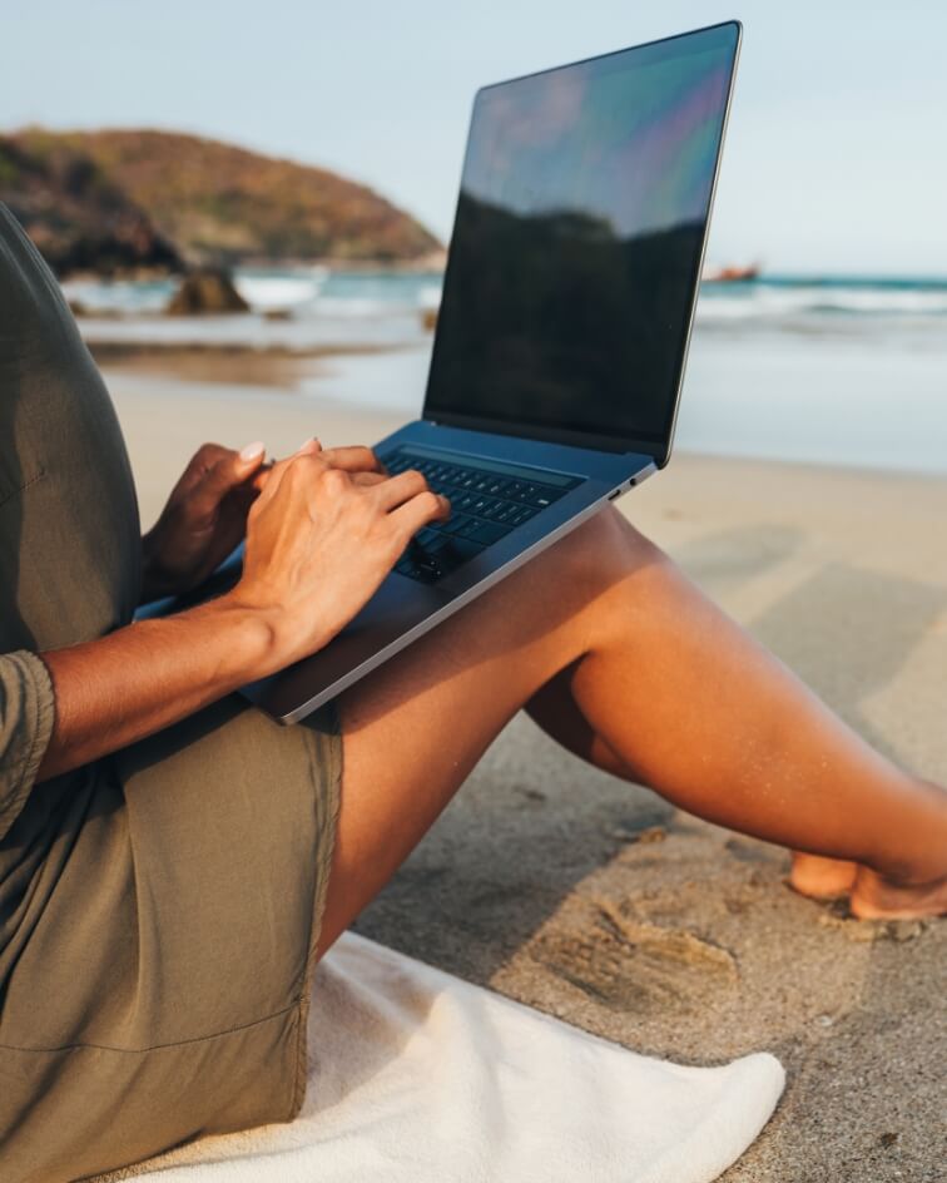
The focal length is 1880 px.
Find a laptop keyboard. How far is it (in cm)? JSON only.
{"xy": [471, 508], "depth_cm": 98.9}
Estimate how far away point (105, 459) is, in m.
0.874
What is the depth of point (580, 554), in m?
0.982
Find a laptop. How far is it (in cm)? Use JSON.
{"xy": [549, 327], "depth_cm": 107.2}
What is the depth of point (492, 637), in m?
0.952
